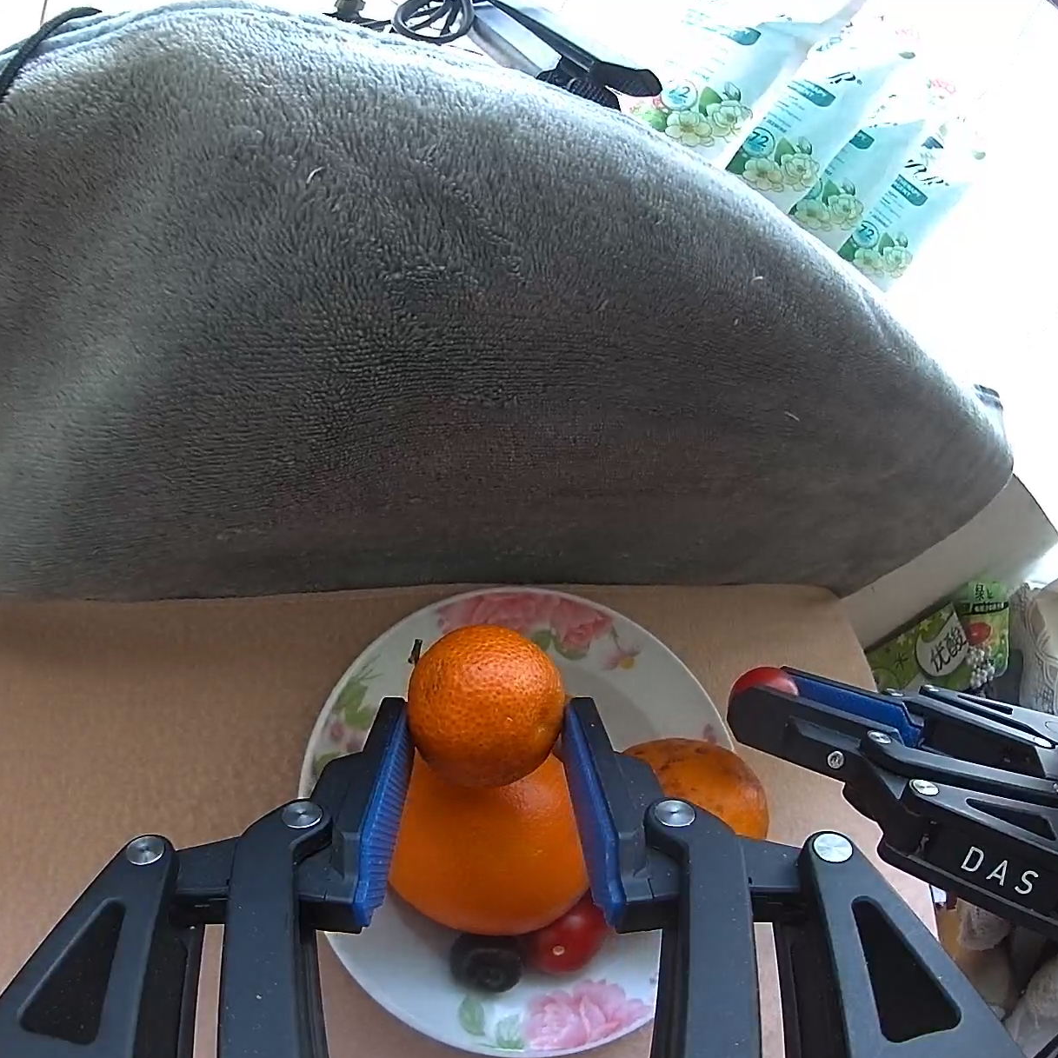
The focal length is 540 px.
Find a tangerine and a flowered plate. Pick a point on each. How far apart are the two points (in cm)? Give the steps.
Tangerine: pixel (487, 697), depth ~ 10.4 cm
Flowered plate: pixel (646, 694), depth ~ 22.2 cm
Difference in the image plane ~ 7.4 cm
Depth difference = 22.2 - 10.4 = 11.8 cm
Distance = sqrt(difference in the image plane**2 + depth difference**2) = sqrt(7.4**2 + 11.8**2) = 13.9 cm
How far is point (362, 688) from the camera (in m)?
0.174
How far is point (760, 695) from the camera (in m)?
0.140
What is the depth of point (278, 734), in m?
0.177
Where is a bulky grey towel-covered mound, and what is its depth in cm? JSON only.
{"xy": [298, 301], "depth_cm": 8.4}
